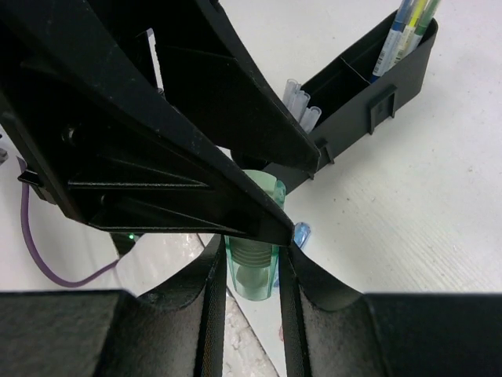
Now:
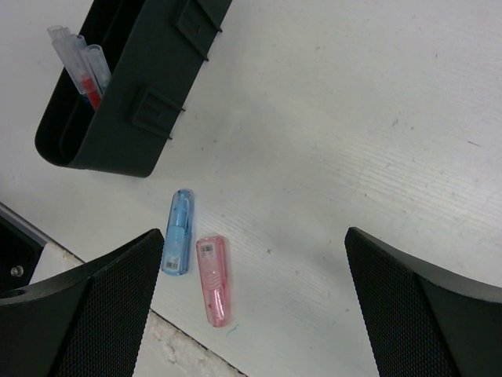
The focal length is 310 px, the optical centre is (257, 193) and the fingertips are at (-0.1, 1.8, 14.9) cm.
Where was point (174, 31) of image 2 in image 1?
[366, 111]
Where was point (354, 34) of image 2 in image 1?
out of view
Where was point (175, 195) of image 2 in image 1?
[298, 224]
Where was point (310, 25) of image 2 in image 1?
[472, 149]
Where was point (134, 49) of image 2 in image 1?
[336, 118]
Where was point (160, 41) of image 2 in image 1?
[354, 115]
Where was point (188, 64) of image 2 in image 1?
[357, 133]
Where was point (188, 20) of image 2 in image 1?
[379, 106]
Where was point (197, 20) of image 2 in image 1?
[383, 106]
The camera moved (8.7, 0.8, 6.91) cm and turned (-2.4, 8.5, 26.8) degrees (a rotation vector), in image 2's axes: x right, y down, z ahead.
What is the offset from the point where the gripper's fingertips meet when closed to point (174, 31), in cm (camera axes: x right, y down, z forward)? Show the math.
Same point in image 1: (366, 111)
Lens distortion: small
Corrected for the turn = (366, 111) rotated by (2.4, -8.5, -26.8) degrees = (269, 71)
Disparity in x = 269 − 174 = 95 px
Pixels from centre = 269 − 257 = 12 px
Depth = (focal length × move right − pixels from centre × move ahead) / disparity = (310 × 8.7 − 12 × 6.91) / 95 = (2697 − 82.92) / 95 = 2614.08 / 95 = 27.5 cm
Right of the camera ≈ -7.5 cm
Down from the camera ≈ -14.5 cm
Offset = (right, down, depth) − fingertips = (-7.5, -14.5, 27.5) − (-0.1, 1.8, 14.9) = (-7.4, -16.3, 12.6) cm
Would the fingertips close on that exact spot? no
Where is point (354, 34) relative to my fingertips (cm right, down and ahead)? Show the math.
Same point in image 1: out of view, so can't triangulate
Depth by eye ≈ 28.4 cm
Right of the camera ≈ 9.1 cm
Down from the camera ≈ -14.8 cm
Offset = (right, down, depth) − fingertips = (9.1, -14.8, 28.4) − (-0.1, 1.8, 14.9) = (9.2, -16.6, 13.5) cm
Would the fingertips close on that exact spot? no
